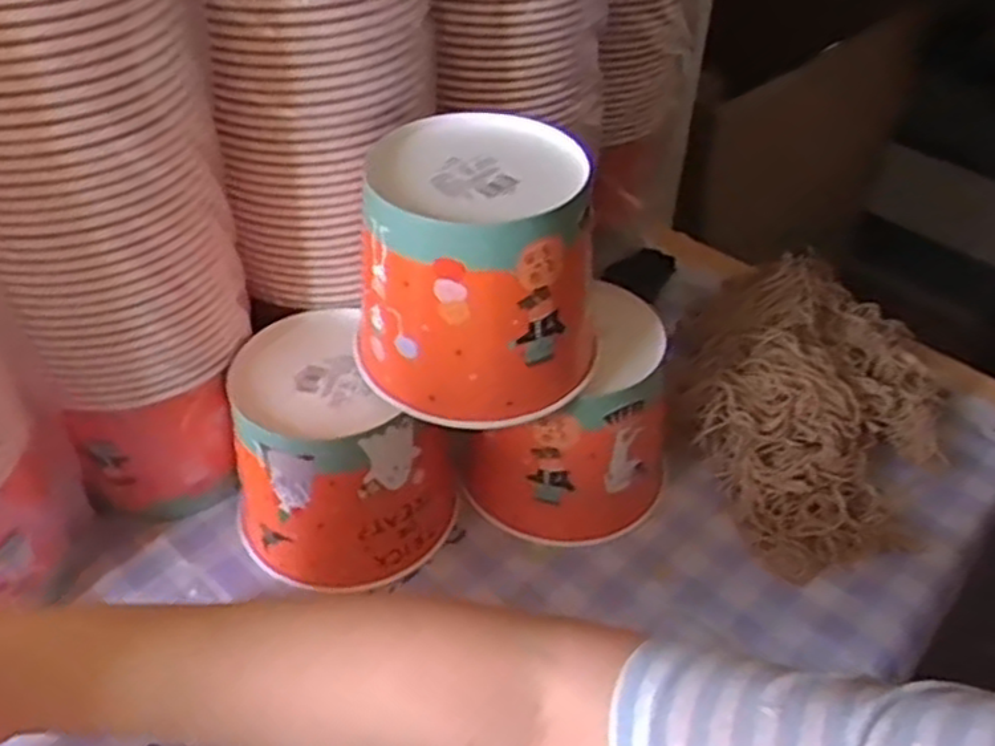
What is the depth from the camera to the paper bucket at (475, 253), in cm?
53.4
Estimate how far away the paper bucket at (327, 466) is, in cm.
59.5
